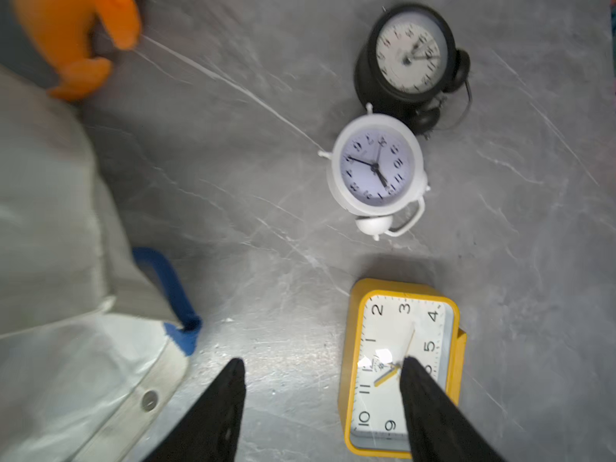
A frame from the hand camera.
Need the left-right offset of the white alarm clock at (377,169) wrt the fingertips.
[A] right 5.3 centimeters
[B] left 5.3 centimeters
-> [A]
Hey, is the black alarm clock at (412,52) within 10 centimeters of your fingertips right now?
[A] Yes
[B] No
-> [B]
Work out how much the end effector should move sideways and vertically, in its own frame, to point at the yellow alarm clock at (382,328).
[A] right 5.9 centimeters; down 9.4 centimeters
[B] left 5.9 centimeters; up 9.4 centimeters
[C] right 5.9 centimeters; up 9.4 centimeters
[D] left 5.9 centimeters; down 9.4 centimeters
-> [A]
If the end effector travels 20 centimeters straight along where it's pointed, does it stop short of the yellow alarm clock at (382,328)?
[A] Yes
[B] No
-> [B]
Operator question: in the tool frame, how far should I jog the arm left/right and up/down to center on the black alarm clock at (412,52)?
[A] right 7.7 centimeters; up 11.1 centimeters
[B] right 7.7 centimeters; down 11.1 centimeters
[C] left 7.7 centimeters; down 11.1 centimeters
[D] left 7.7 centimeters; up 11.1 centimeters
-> [A]
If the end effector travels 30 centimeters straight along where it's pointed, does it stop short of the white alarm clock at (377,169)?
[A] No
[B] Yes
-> [A]
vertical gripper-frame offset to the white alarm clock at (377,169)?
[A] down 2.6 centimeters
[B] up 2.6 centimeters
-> [B]
